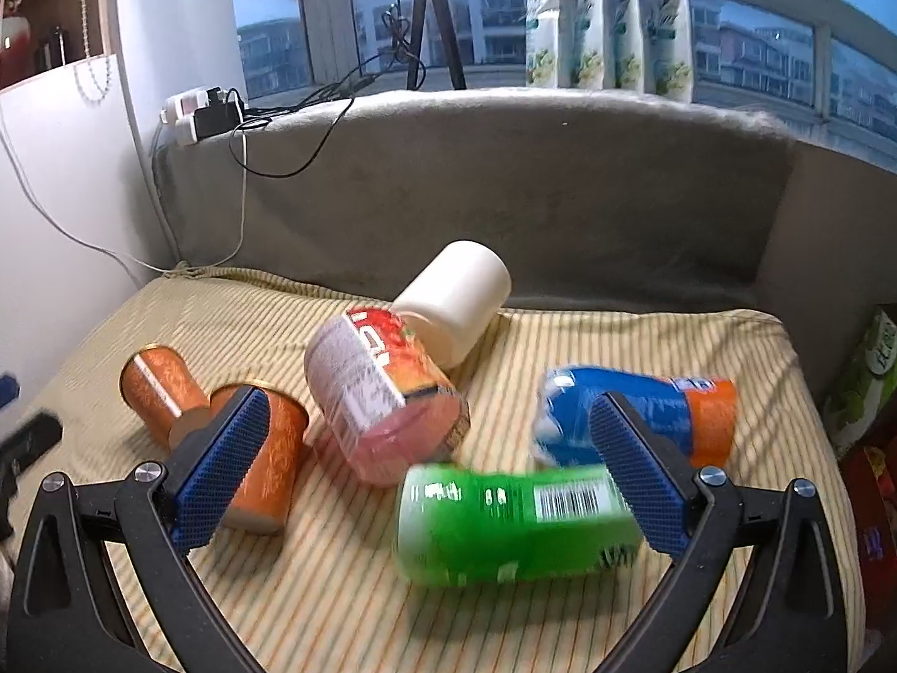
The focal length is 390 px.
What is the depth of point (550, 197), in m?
0.359
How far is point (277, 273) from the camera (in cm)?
48.7
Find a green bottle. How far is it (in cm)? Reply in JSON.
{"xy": [464, 527], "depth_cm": 14.3}
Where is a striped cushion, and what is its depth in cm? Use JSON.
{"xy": [317, 600], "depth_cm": 15.6}
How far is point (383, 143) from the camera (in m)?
0.378
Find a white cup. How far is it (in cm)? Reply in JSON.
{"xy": [457, 293], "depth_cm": 29.5}
